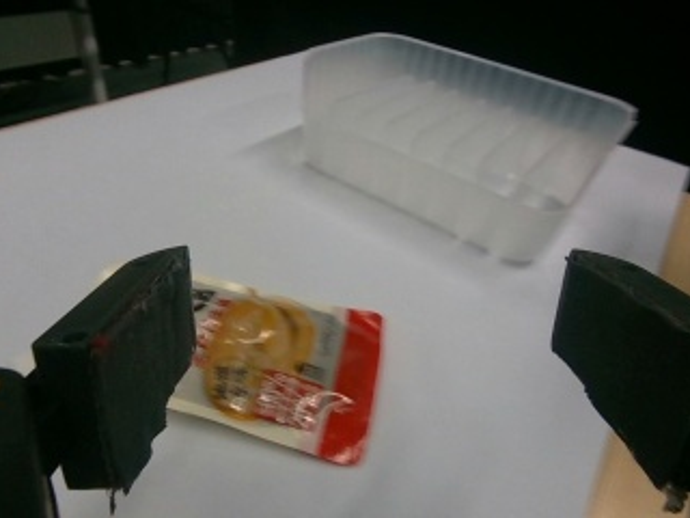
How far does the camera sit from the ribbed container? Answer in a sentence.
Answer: I'd say 43.7 centimeters.
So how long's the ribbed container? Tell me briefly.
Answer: Looks like 24.5 centimeters.
